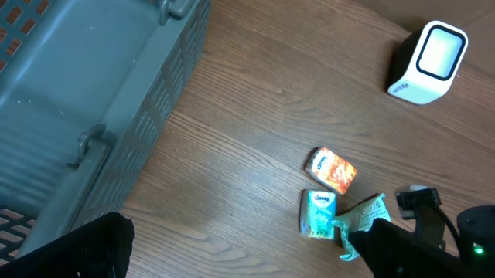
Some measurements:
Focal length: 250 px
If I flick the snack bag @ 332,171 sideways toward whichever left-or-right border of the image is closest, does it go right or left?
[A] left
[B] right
B
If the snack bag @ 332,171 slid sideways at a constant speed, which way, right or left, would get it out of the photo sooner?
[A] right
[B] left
A
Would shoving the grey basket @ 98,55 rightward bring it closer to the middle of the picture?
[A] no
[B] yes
B
